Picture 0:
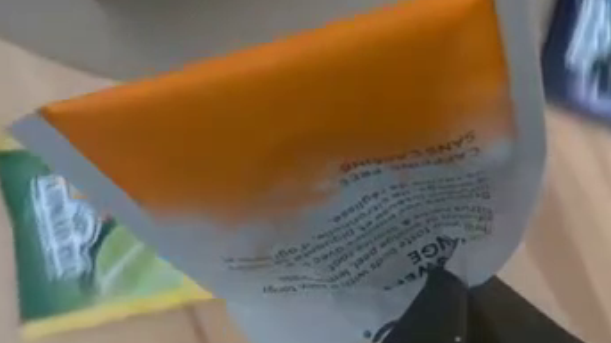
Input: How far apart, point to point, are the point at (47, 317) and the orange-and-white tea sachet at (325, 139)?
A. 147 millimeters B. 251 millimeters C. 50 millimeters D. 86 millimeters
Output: A
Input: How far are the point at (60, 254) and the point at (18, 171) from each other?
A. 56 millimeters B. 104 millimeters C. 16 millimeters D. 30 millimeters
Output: D
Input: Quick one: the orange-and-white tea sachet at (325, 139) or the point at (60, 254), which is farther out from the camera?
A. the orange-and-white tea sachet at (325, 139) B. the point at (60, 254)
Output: B
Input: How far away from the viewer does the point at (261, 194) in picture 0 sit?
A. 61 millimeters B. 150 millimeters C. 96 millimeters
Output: C
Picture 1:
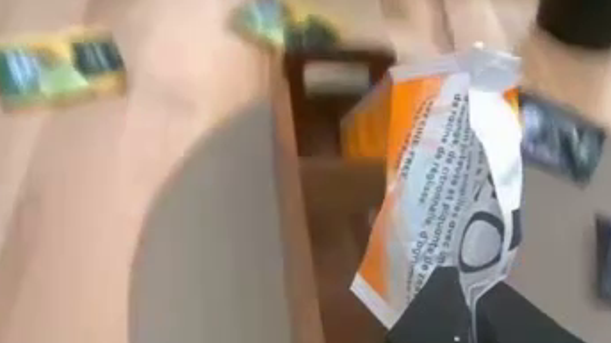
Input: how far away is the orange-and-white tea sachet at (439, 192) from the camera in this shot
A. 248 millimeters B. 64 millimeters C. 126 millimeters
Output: C
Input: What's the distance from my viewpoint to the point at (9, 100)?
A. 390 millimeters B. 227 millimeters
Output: A
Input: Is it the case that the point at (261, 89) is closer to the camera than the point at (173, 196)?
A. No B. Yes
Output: A
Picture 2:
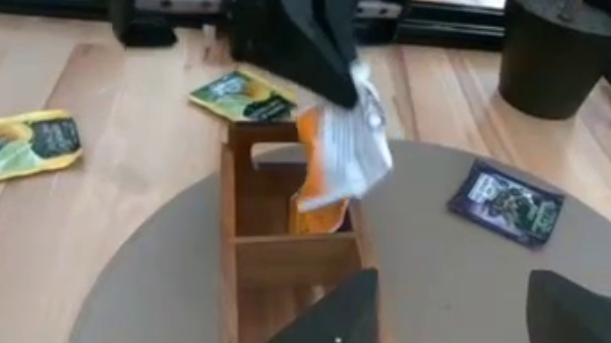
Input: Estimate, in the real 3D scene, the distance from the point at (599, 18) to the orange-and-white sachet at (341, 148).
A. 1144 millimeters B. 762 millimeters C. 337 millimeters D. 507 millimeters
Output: C
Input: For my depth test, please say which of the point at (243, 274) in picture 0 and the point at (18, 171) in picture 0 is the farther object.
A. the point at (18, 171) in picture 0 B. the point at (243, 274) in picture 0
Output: A
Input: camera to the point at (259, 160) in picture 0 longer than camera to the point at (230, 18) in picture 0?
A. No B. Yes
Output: A
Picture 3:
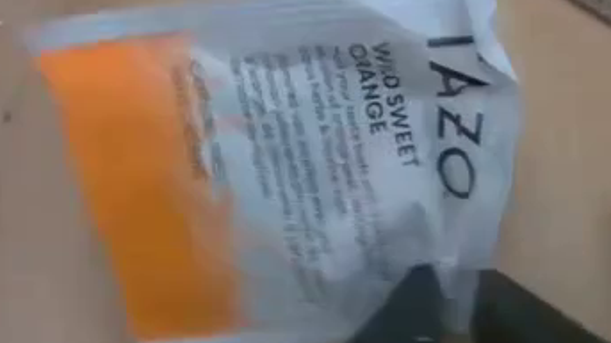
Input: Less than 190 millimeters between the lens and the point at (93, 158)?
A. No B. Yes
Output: B
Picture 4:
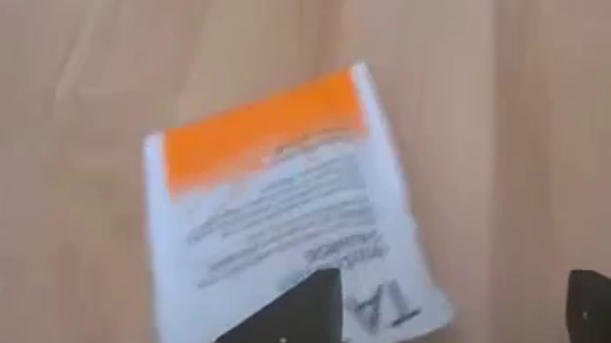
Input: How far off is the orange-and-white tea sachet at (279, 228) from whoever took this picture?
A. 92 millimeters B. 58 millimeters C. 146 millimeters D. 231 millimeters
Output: C
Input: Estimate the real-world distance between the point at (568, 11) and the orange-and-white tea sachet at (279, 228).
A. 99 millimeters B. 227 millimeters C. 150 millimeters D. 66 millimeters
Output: A
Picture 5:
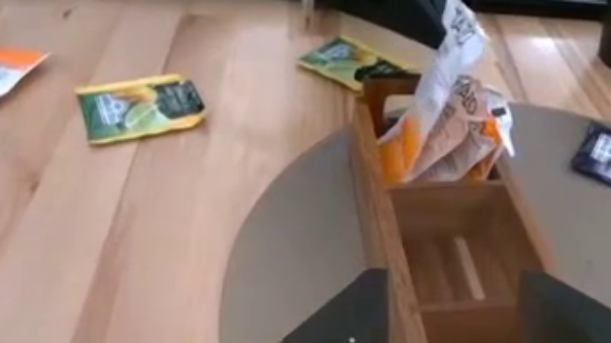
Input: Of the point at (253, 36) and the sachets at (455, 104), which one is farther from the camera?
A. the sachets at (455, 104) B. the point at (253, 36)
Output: B
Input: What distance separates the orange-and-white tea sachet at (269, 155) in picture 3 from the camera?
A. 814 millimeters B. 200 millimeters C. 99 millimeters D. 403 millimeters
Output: C
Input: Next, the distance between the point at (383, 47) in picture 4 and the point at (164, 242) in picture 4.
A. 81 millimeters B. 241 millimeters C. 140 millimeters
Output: A
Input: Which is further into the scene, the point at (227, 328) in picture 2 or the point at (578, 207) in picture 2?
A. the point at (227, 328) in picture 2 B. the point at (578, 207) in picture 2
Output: B
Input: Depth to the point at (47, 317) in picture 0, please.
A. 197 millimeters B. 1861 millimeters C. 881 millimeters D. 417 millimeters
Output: A
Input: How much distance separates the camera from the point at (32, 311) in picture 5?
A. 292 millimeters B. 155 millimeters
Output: A
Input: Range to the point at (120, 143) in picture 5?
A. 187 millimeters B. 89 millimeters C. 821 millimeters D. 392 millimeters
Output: D
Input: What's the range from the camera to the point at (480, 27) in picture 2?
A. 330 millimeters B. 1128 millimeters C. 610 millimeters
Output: C
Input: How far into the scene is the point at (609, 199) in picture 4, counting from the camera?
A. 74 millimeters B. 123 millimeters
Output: B
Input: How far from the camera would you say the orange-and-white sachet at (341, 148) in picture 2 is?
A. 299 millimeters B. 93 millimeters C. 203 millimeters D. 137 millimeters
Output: A
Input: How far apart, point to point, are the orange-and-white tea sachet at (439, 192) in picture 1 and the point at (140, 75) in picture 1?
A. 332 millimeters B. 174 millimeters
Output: A
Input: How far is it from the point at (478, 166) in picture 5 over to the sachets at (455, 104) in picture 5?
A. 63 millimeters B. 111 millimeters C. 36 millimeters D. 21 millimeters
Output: C
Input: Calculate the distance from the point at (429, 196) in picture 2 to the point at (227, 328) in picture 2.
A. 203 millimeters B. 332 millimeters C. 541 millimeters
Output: A
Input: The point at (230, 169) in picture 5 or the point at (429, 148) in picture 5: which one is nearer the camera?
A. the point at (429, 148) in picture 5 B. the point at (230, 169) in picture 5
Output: A
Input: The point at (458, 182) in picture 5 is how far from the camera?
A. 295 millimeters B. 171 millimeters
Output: A
